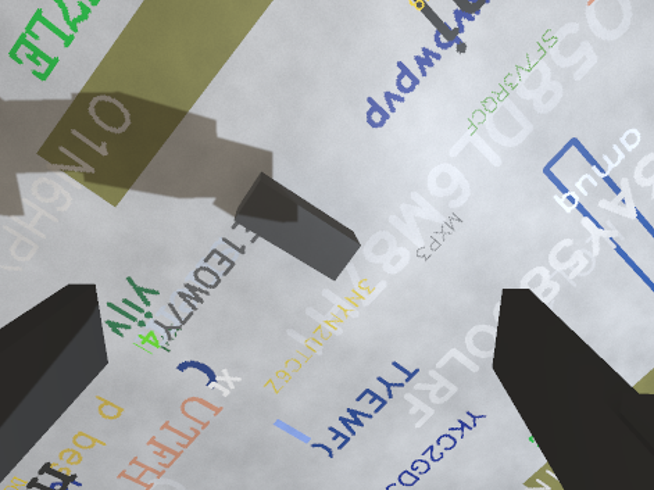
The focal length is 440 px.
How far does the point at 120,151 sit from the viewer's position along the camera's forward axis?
0.21 metres

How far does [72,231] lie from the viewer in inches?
8.83

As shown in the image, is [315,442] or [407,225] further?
[315,442]

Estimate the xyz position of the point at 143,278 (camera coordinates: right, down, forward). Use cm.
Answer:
(-9.8, 1.8, 23.7)

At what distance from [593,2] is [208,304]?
0.835 feet

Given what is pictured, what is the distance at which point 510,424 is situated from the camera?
30.5 cm

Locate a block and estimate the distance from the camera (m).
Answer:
(296, 226), 0.213 m

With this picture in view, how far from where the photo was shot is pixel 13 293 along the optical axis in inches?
9.12

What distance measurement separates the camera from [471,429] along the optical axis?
0.30m

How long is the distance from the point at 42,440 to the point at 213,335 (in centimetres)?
12.2

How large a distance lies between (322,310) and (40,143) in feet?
0.54

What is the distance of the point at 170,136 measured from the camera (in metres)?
0.21

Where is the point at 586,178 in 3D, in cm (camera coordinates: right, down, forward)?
(14.9, -3.8, 24.8)

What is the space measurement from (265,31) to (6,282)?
183 mm

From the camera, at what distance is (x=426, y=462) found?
1.009 feet

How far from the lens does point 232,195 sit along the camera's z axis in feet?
0.75

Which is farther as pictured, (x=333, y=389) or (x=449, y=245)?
(x=333, y=389)
